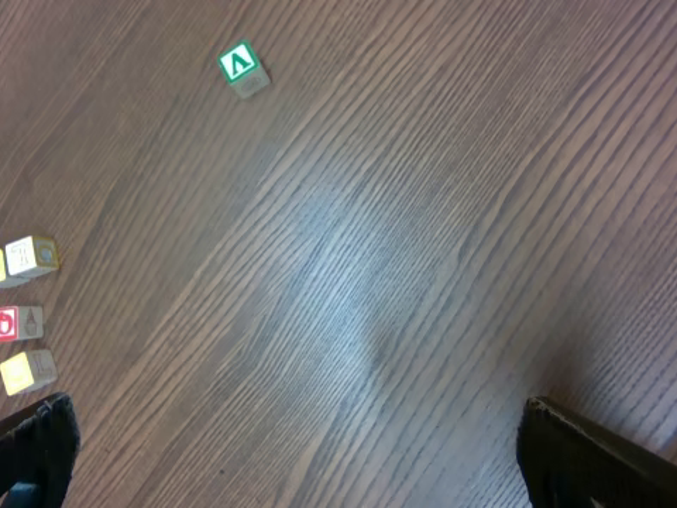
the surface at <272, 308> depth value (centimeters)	37.6
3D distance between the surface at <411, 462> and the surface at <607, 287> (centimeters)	18.8
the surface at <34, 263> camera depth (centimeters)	38.5
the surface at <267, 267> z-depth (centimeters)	38.0
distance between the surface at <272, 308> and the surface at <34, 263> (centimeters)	22.1
